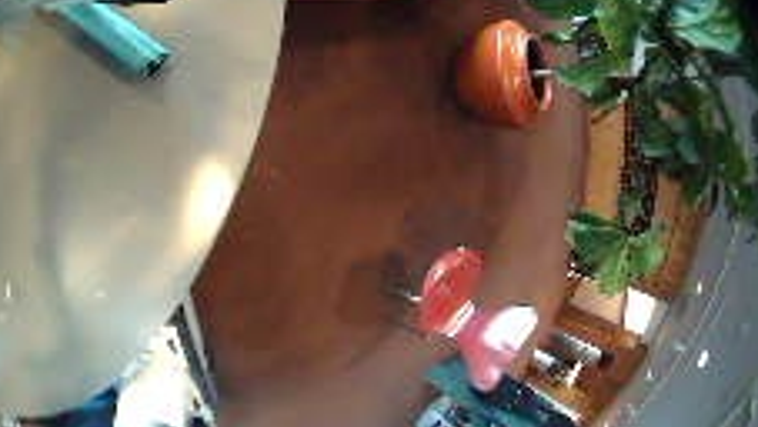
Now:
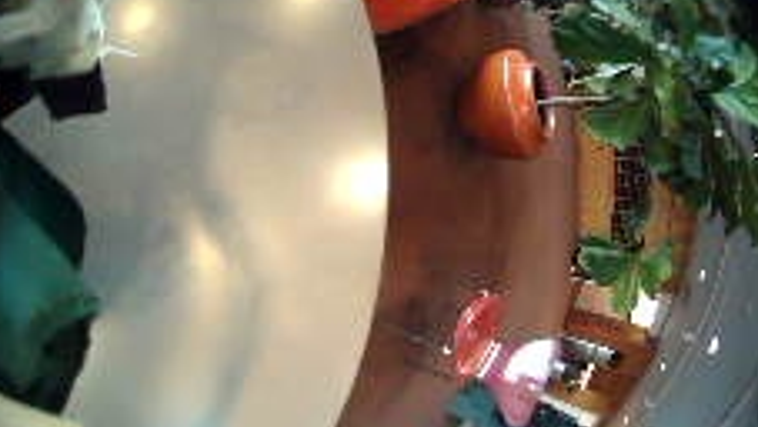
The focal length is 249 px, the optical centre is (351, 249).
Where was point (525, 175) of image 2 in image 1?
[524, 149]
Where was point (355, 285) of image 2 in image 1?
[242, 98]
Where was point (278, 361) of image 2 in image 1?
[179, 136]
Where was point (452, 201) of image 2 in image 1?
[441, 164]
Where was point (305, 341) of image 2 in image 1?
[199, 126]
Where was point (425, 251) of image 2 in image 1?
[408, 209]
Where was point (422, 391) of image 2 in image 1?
[398, 353]
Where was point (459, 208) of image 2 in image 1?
[447, 172]
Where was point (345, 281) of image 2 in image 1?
[234, 93]
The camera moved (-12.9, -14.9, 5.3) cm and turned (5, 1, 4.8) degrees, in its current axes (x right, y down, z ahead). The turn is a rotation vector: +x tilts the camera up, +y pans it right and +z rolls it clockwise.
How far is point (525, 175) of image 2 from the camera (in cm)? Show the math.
In image 1: (524, 149)
Lens distortion: too large to triangulate
Depth by eye ≈ 208.5 cm
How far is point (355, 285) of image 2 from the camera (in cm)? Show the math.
In image 1: (242, 98)
Lens distortion: too large to triangulate
Depth by eye ≈ 17.4 cm
